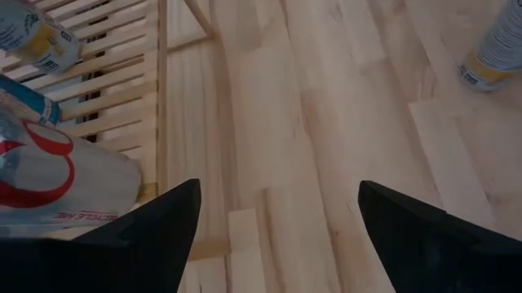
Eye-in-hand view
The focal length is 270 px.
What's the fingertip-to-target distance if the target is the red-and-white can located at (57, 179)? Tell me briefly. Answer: Right now, the red-and-white can located at (57, 179) is 13.9 centimetres from the gripper tips.
